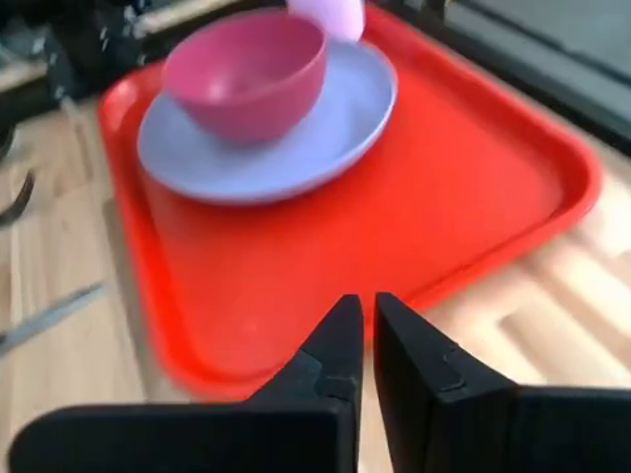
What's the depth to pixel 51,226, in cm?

Estimated at 42.4 cm.

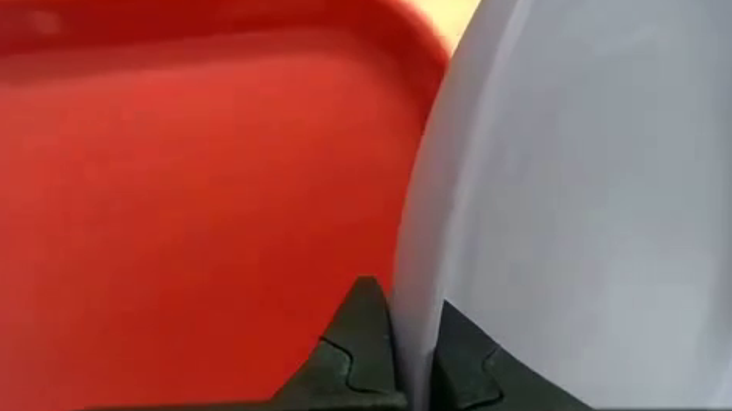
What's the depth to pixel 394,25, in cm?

Estimated at 27.3 cm.

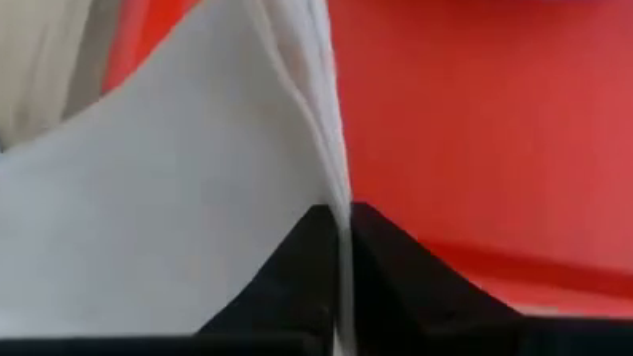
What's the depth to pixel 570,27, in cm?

Estimated at 26.7 cm.

